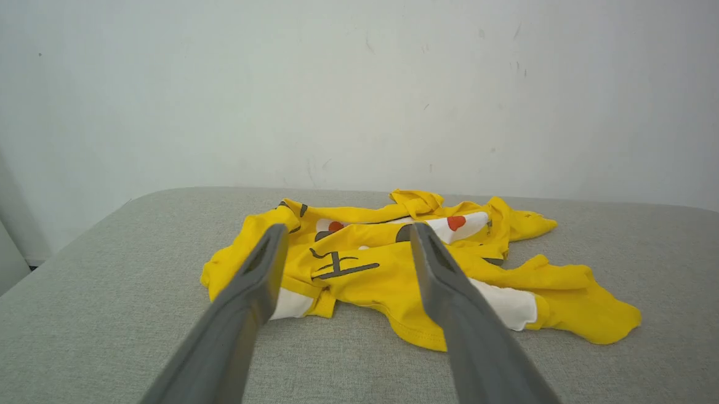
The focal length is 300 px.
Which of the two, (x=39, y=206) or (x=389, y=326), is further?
(x=39, y=206)

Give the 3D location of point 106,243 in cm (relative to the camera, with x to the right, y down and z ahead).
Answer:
(-31.3, 5.1, 37.2)

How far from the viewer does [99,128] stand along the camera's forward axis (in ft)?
2.00

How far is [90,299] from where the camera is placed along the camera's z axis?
28.5cm

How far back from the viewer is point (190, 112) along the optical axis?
0.59 meters

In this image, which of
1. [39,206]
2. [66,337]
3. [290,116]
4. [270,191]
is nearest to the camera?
[66,337]

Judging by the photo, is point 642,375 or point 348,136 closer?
point 642,375

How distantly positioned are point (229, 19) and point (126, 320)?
0.49 meters

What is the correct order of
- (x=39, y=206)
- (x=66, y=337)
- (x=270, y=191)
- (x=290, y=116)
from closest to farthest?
(x=66, y=337) → (x=270, y=191) → (x=290, y=116) → (x=39, y=206)

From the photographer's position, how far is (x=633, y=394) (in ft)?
0.68

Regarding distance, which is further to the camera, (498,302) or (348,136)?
(348,136)

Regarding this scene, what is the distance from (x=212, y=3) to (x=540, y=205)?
24.40 inches

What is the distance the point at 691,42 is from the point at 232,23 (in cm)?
83.6

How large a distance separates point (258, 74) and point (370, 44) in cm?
21.4

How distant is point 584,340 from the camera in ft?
0.79

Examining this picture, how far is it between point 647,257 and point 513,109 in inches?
13.81

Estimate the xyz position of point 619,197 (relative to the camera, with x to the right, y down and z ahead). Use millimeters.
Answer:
(582, -10, 664)

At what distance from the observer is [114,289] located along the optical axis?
29.4cm

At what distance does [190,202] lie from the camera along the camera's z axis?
1.547 feet

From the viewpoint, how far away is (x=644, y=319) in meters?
0.25

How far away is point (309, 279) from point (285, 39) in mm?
461

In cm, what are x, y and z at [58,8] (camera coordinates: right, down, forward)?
(-54.3, -34.9, 50.1)

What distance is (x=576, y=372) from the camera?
221mm
